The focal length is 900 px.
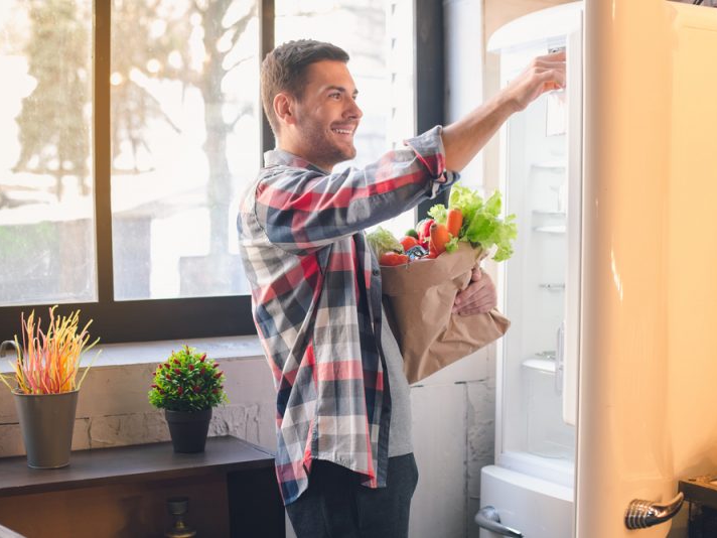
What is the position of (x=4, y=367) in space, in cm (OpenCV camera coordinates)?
(-91, 25, 230)

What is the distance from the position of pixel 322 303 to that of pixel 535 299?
1.30 m

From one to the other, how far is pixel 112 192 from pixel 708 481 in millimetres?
1903

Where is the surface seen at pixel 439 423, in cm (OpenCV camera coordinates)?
(27, 51, 299)

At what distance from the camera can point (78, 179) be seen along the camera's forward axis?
2.63 meters

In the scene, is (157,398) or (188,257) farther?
(188,257)

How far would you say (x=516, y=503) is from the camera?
271cm

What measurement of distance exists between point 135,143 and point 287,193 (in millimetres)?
1183

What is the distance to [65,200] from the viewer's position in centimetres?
262

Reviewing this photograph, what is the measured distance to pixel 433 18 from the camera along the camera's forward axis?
3.21m

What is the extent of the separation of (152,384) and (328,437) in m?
0.79

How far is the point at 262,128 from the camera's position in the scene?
2901 millimetres

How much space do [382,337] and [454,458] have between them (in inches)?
50.3

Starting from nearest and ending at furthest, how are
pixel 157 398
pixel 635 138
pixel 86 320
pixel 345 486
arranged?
pixel 635 138, pixel 345 486, pixel 157 398, pixel 86 320

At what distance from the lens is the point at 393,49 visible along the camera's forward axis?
10.5ft

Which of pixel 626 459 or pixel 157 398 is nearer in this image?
pixel 626 459

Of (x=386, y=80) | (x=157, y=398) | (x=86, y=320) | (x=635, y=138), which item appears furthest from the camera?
(x=386, y=80)

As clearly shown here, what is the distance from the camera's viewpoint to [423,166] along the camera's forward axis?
5.24ft

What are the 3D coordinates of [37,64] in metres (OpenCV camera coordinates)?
(-0.92, -0.58, 2.56)

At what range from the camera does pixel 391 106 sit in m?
3.21

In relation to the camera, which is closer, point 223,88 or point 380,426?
point 380,426

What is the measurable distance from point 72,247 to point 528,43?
4.77 feet

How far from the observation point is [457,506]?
9.99 ft
